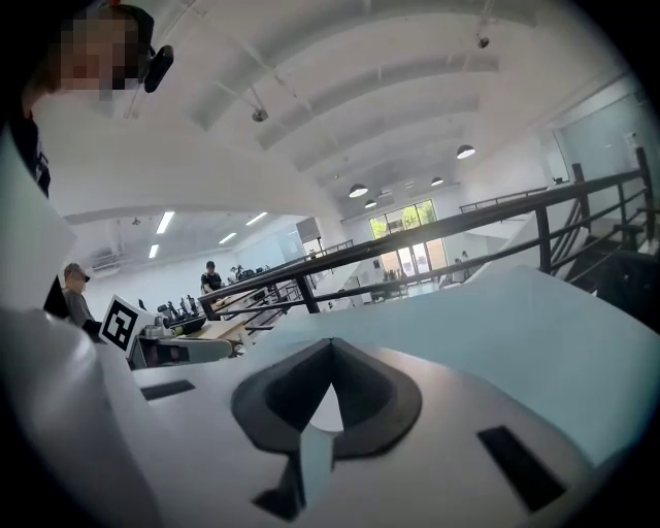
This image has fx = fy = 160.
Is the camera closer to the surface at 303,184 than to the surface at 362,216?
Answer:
Yes
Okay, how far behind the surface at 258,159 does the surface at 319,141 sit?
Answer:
About 1.9 ft
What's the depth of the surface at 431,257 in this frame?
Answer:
About 21.6 ft
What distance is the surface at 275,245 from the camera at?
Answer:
About 18.9 ft
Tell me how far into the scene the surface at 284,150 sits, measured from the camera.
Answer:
About 11.0 ft
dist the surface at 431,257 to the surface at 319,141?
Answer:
About 21.5 ft
